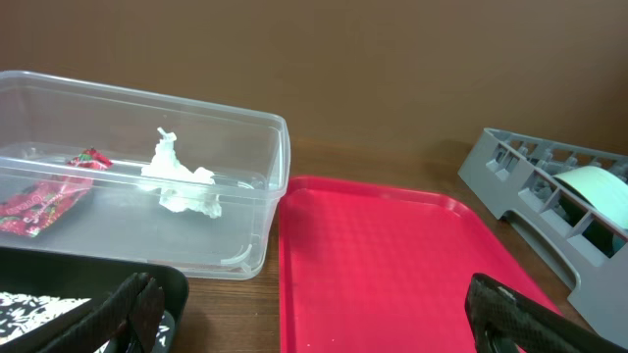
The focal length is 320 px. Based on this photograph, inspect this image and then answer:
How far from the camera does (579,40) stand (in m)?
0.58

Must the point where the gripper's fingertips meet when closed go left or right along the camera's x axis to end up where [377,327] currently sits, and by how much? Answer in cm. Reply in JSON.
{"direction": "right", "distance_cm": 5.8}

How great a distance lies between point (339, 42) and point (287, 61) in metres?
0.09

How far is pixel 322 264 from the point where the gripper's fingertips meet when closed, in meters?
0.25

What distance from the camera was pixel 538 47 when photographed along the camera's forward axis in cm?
57.5

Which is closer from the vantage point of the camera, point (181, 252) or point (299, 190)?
point (181, 252)

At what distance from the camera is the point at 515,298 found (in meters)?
0.07

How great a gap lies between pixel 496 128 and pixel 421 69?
22.1 centimetres

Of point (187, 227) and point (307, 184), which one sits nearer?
point (187, 227)

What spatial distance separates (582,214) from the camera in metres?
0.39

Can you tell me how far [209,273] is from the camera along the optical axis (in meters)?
0.29

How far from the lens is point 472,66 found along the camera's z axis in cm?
58.0

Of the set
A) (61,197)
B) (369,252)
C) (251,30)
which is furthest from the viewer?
(251,30)

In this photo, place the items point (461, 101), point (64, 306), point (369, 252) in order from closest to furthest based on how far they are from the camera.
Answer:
point (64, 306) → point (369, 252) → point (461, 101)

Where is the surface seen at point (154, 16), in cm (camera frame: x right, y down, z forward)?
(-24.7, -24.8, 48.5)

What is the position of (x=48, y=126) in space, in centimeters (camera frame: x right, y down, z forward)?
(-32.2, -6.1, 38.0)

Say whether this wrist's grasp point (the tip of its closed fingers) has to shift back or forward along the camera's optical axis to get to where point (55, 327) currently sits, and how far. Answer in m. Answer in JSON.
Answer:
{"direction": "back", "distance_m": 0.033}

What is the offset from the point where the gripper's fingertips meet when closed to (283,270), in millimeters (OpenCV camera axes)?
(-31, 58, 219)

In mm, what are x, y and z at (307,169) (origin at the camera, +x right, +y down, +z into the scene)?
(-12, -14, 521)

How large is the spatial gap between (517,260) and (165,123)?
49.6 centimetres

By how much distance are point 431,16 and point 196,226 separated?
0.49 m

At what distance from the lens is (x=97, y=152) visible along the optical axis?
1.267ft

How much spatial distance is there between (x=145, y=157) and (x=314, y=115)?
30.1cm

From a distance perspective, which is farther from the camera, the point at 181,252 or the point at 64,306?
the point at 181,252

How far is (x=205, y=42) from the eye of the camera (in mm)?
513

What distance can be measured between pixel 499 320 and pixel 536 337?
0.50 inches

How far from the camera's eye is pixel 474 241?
1.448 feet
